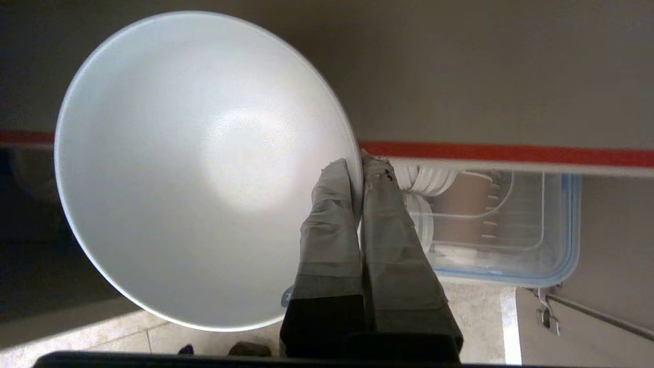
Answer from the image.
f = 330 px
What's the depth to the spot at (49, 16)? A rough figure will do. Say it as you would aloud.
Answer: ten inches
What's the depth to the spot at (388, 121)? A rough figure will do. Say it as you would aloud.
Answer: seven inches
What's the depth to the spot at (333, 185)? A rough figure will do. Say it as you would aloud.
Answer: four inches
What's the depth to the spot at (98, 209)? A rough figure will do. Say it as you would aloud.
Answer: five inches
